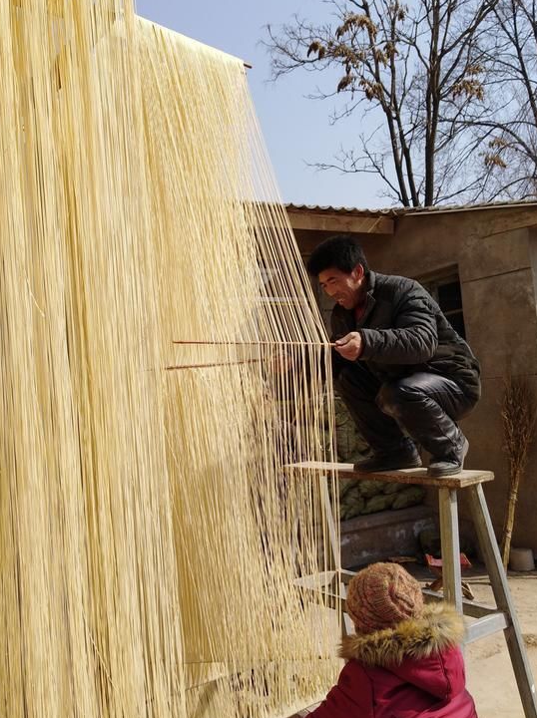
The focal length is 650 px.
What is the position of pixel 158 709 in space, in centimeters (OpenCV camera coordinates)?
(-16, 51, 93)

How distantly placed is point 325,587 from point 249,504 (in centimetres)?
38

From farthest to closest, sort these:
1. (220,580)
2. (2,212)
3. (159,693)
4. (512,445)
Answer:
(512,445)
(220,580)
(159,693)
(2,212)

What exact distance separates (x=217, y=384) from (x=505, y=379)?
12.4 feet

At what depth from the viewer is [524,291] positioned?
15.1ft

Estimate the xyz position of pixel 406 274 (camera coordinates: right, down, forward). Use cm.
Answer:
(111, -68, 522)

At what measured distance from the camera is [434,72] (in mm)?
11074

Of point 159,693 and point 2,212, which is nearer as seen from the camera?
point 2,212

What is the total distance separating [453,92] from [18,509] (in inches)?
466

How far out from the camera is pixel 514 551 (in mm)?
4631

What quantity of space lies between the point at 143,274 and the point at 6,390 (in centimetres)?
26

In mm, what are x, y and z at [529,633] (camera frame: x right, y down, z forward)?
(1361, 1435, 3374)

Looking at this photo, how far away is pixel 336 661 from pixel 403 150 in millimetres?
10923

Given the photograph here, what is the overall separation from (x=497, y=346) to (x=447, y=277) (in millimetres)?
749

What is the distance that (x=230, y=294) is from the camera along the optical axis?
1382mm

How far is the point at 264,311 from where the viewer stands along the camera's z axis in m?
1.42

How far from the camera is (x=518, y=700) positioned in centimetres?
263

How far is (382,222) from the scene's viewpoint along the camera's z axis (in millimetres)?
5207

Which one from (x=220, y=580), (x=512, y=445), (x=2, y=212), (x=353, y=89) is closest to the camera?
(x=2, y=212)

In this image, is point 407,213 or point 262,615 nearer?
point 262,615

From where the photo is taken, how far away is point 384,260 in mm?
5400

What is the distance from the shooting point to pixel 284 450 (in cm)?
143

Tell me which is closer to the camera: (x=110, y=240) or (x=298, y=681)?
(x=110, y=240)
